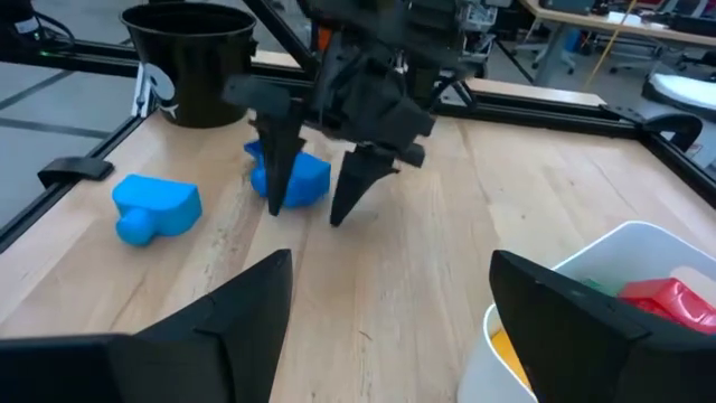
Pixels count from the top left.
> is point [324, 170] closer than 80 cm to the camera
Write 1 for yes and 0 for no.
1
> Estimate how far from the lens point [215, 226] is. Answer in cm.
32.8
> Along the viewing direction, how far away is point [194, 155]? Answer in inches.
16.0
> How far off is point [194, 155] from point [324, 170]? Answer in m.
0.160
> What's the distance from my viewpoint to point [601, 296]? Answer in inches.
2.9
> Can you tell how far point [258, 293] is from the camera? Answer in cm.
7.7
